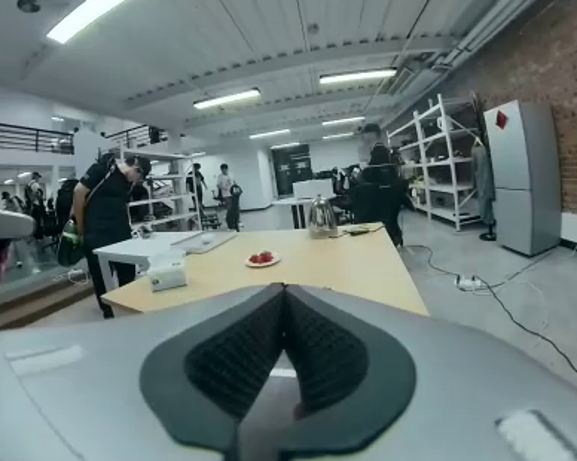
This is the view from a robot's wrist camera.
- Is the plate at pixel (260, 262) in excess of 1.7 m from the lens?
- no
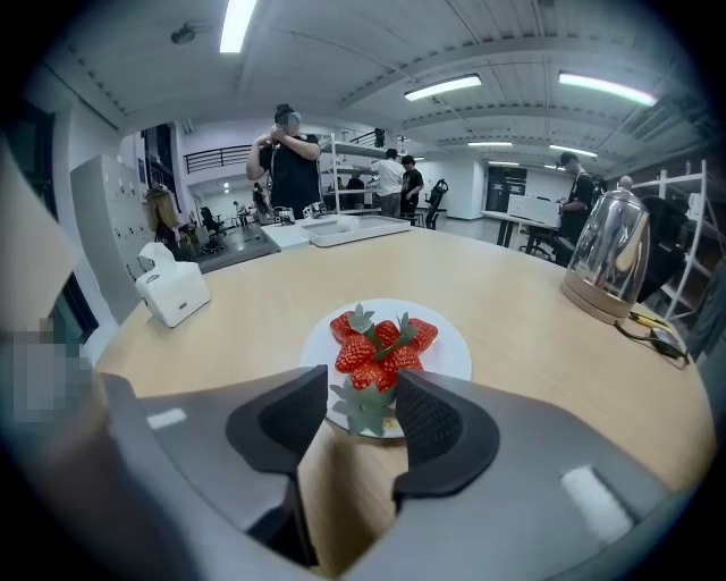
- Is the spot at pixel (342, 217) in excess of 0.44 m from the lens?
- yes
